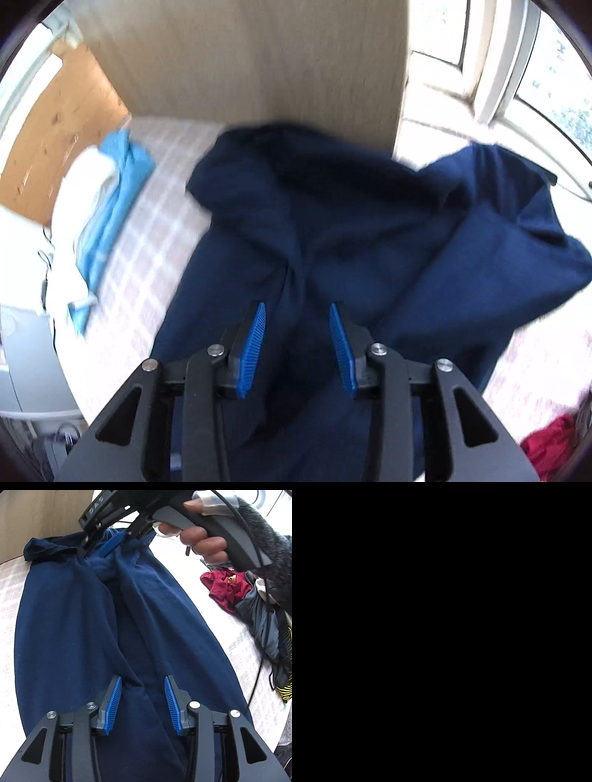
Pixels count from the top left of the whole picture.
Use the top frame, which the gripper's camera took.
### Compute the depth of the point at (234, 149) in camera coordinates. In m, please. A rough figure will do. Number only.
0.17

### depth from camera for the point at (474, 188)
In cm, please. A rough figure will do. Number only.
13

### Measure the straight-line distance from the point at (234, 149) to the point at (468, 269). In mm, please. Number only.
193

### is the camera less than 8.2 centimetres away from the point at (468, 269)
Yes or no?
No.

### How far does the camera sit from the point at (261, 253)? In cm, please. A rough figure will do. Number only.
16

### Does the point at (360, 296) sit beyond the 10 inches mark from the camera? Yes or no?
No.

